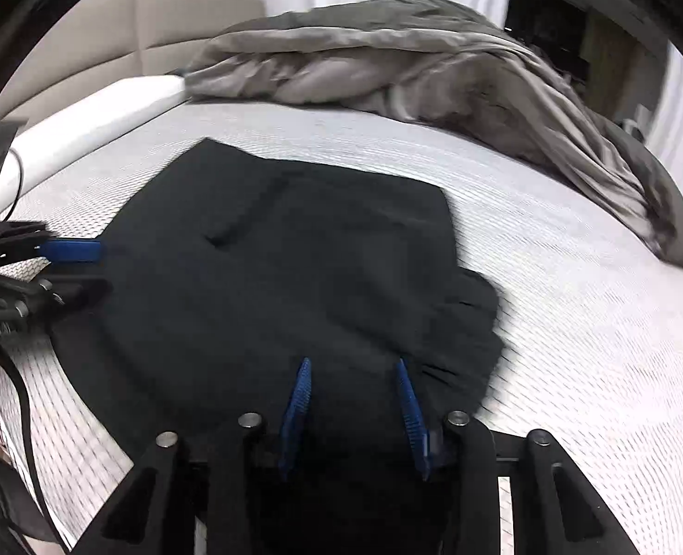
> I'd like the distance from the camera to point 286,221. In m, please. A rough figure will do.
about 0.22 meters
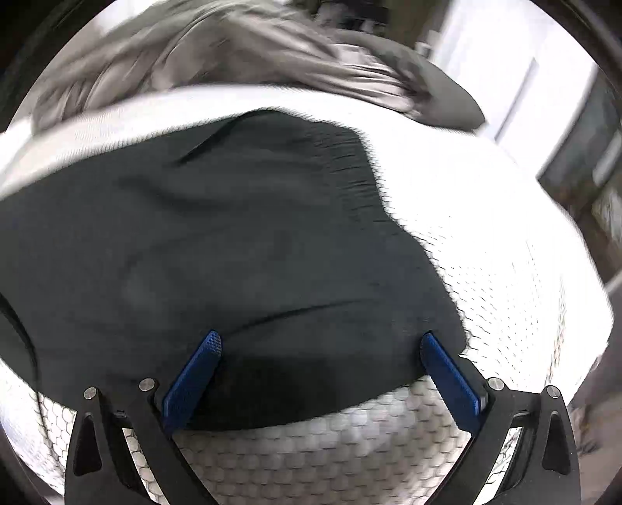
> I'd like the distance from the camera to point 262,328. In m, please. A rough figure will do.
about 0.11 meters
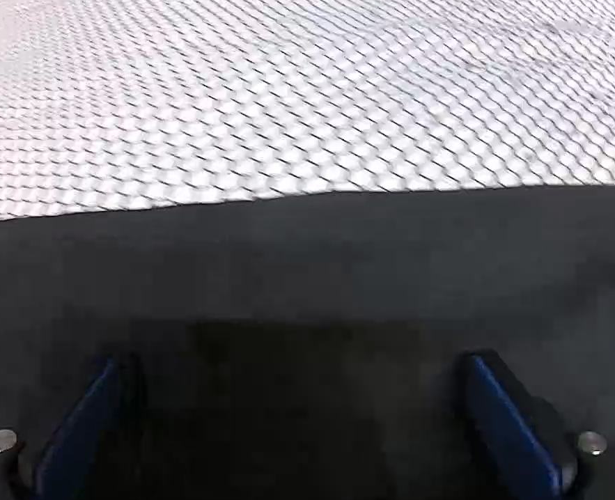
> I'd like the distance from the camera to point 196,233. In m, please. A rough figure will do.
about 0.13 meters
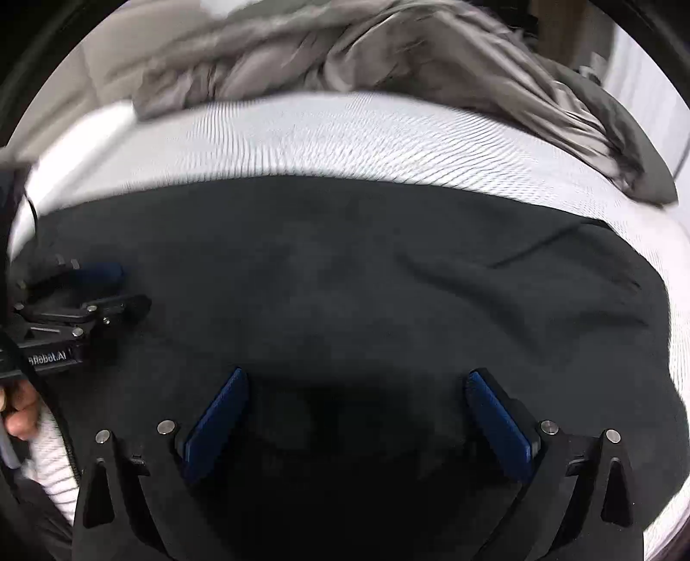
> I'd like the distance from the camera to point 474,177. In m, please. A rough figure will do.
about 0.29 meters
